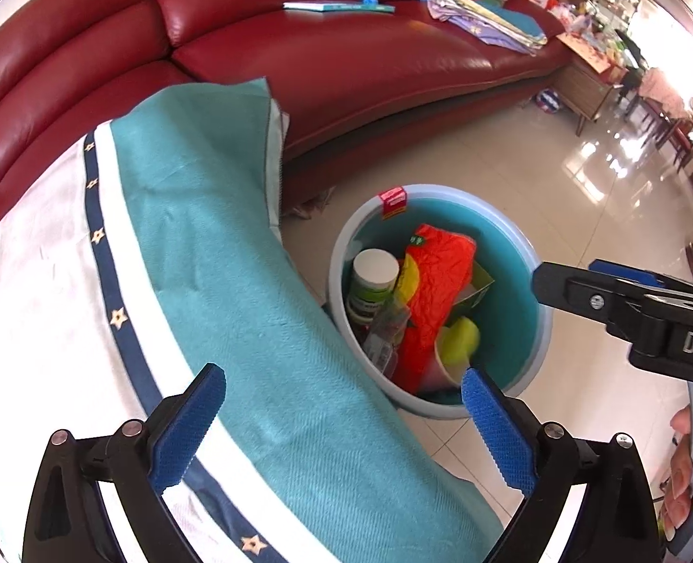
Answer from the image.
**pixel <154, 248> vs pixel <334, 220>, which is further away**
pixel <334, 220>

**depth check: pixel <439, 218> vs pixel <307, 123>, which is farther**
pixel <307, 123>

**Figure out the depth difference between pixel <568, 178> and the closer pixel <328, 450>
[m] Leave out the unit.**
0.846

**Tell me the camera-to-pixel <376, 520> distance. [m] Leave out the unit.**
0.132

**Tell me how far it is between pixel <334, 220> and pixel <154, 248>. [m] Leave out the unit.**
0.612

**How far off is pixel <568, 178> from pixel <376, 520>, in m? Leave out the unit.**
1.441

